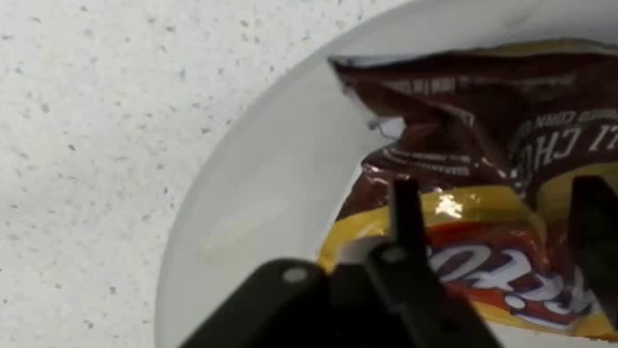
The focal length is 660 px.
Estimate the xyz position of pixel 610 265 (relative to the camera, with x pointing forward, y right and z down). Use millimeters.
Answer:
(138, 65, 20)

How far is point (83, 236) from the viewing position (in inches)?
10.57

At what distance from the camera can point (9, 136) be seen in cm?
25.6

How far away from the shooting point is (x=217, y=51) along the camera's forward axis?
0.763ft

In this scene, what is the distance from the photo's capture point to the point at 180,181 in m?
0.254

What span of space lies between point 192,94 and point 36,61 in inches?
2.21

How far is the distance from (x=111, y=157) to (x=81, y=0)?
5.8 centimetres

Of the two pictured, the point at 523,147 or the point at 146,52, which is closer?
the point at 523,147

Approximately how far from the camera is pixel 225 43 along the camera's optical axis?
0.231 m

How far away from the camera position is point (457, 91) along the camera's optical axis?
0.155 metres

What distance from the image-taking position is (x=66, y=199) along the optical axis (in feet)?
0.865

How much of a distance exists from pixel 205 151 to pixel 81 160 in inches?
1.86

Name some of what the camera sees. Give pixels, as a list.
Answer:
- translucent bowl (235, 228)
- yellow packet (605, 103)

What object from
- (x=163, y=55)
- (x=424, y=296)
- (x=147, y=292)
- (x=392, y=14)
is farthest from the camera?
(x=147, y=292)

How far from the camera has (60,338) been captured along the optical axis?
289mm

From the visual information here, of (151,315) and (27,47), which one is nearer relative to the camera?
(27,47)

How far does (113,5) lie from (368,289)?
0.506 feet

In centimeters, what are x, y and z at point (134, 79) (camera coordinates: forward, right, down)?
(24.1, -6.1, -3.4)
